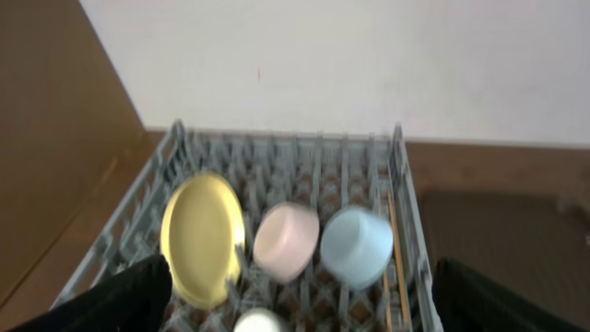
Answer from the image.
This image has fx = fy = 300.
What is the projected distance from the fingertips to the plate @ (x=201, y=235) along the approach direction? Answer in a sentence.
For the fingertips to be even with the plate @ (x=201, y=235), the arm must advance 11.2 in.

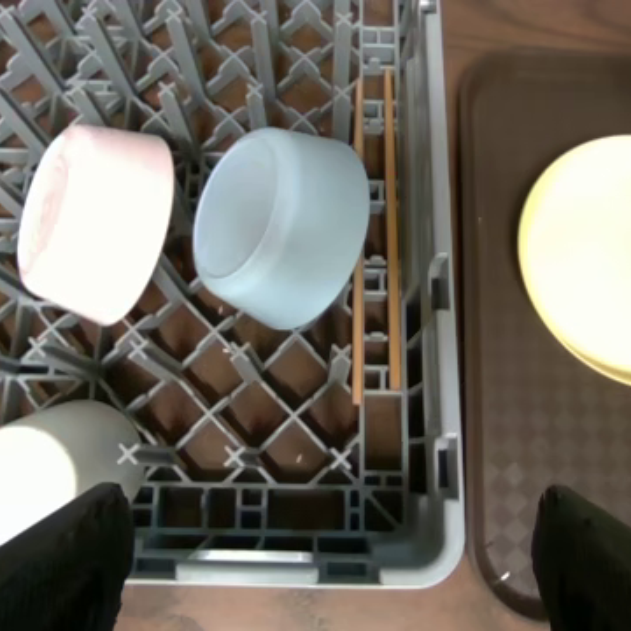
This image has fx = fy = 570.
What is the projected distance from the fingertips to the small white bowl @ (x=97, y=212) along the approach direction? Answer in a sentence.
For the fingertips to be even with the small white bowl @ (x=97, y=212), the arm must advance 8.3 in.

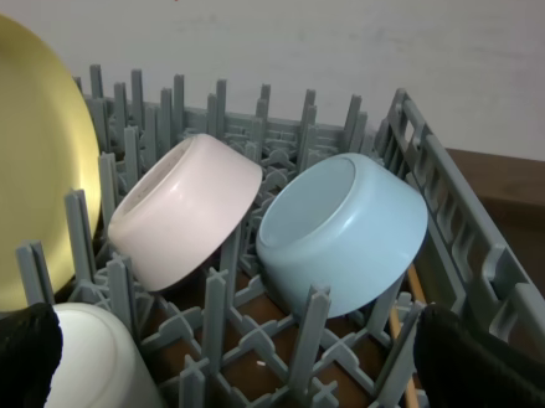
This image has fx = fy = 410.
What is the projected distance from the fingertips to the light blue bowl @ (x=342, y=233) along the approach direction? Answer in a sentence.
For the fingertips to be even with the light blue bowl @ (x=342, y=233), the arm must advance 4.8 in.

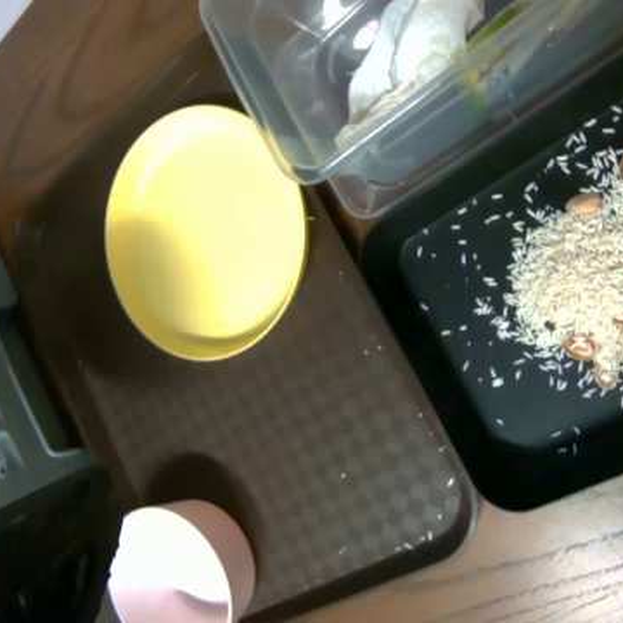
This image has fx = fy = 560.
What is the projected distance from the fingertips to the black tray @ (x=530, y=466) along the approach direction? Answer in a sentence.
For the fingertips to be even with the black tray @ (x=530, y=466), the arm must advance 8.0 in.

